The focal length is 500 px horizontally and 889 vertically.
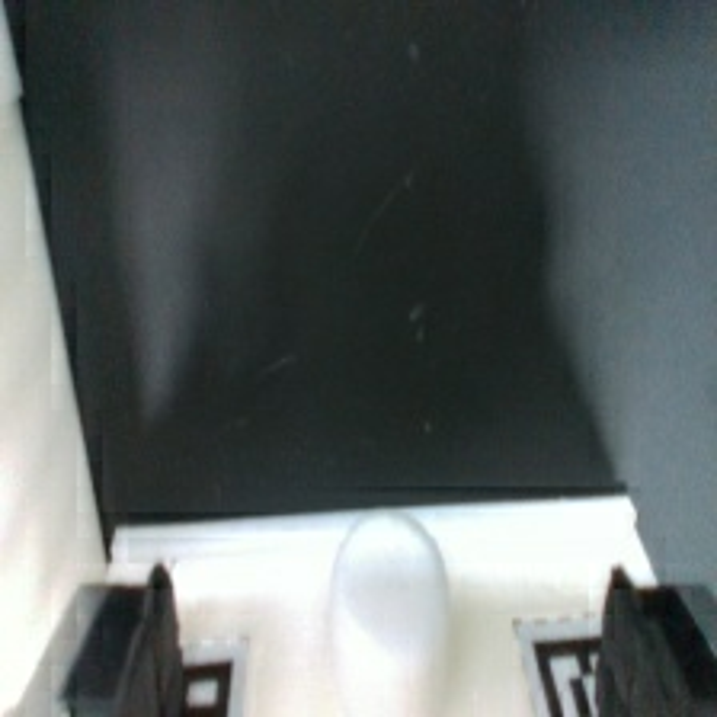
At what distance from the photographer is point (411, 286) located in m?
0.095

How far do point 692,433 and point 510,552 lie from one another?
4.5 centimetres

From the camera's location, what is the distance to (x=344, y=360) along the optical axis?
0.326ft

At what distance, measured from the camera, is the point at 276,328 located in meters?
0.096

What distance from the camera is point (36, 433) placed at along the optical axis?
0.087 meters

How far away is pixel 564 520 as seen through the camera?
4.05 inches

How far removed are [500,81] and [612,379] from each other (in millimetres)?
44

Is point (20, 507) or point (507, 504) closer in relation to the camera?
point (20, 507)

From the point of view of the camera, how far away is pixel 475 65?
8.5cm

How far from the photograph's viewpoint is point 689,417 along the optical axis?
10.8 cm

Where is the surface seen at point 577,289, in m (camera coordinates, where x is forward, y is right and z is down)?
(0.097, 0.041, -0.007)

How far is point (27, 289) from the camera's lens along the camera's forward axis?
8.5cm

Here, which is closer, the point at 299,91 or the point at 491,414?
the point at 299,91

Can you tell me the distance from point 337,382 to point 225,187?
30mm

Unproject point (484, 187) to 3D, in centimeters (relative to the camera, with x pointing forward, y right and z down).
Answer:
(9.1, 2.2, -1.7)

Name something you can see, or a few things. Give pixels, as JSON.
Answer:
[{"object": "rounded white knob", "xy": [392, 593]}]

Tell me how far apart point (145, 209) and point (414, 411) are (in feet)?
0.180
